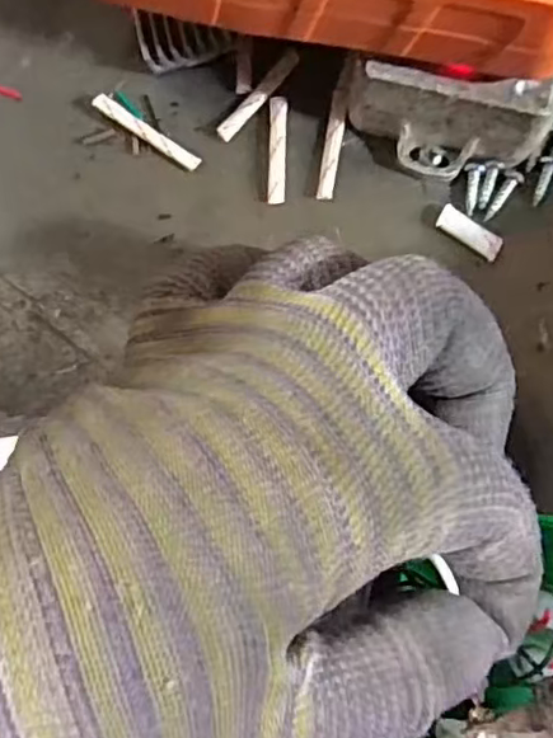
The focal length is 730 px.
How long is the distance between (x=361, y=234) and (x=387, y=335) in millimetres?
83

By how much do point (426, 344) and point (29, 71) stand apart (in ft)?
0.520

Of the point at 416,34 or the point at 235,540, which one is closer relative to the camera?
the point at 235,540

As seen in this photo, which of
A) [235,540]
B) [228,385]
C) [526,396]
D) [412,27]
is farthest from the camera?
[526,396]

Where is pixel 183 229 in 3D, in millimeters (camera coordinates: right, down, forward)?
(-28, -42, 220)

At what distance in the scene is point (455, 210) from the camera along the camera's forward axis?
0.707 ft

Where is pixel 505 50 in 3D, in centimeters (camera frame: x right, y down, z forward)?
(5.1, -7.1, 17.2)

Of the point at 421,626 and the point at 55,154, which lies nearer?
the point at 421,626

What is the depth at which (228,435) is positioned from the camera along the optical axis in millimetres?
118

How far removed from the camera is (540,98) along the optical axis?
190mm

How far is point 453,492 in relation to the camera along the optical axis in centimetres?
12.8

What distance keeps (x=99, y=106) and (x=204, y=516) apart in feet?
0.510

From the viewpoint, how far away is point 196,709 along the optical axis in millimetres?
107

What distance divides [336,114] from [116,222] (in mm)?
73

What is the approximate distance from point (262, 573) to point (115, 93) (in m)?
0.171

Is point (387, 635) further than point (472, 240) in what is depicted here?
No

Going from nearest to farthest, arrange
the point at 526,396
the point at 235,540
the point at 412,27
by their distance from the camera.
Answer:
the point at 235,540, the point at 412,27, the point at 526,396

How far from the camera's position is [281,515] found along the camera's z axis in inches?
4.34

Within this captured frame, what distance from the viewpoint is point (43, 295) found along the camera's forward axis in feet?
0.708

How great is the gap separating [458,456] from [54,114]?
0.166m

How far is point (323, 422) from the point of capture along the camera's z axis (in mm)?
124

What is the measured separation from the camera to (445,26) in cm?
17.0

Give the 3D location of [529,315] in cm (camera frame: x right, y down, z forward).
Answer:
(7.1, -1.5, 21.5)
